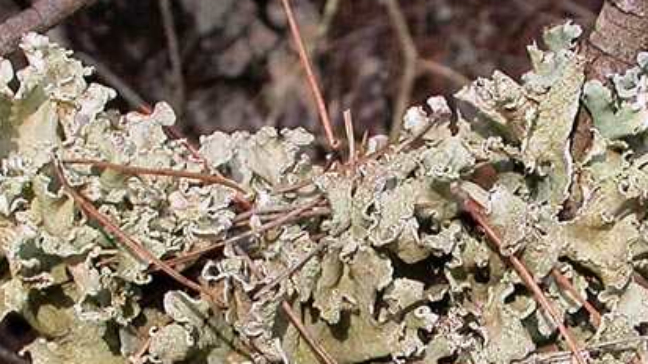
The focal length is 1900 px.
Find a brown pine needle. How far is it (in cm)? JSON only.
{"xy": [162, 173], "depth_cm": 41.9}
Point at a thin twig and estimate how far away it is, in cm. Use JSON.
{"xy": [521, 273], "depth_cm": 41.5}
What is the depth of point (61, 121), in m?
0.426
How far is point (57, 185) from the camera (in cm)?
41.6
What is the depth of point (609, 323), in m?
0.413
